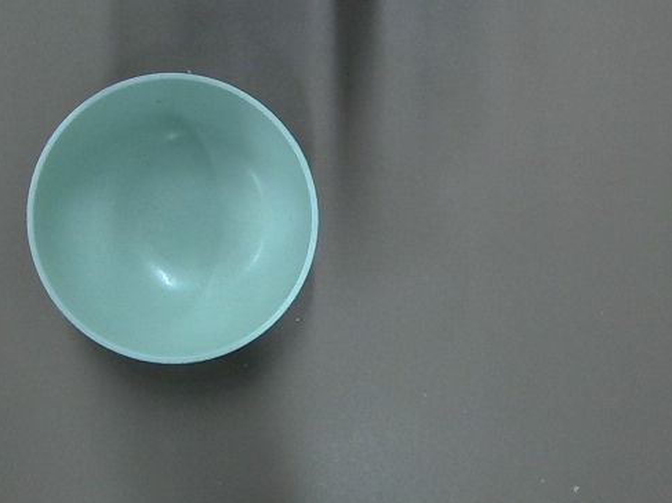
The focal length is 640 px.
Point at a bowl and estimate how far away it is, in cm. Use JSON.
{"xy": [171, 204], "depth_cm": 35.1}
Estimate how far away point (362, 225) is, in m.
0.355
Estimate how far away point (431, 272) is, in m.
0.355
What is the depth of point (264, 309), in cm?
31.2
